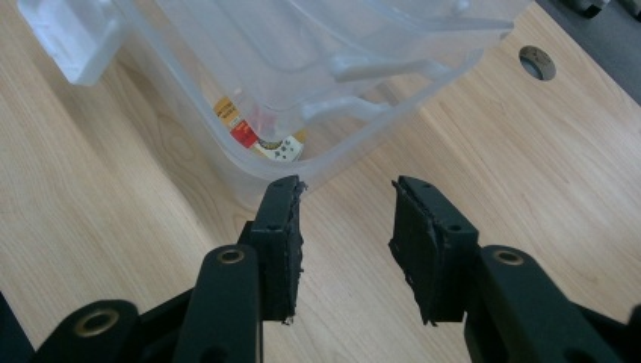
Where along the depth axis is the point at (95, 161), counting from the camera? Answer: Looks like 22.8 cm.
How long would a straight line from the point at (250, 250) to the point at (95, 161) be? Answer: I'd say 21.2 cm.
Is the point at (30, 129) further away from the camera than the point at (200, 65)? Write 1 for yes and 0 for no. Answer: 0
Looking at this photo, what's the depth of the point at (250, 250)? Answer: Looks like 7.2 cm.
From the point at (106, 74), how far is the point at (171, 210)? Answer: That's roughly 12.1 cm.
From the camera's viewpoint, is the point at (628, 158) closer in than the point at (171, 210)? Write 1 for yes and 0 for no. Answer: 0
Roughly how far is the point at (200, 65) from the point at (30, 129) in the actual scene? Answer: 12.6 cm
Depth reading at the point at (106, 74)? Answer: Roughly 25.0 cm.
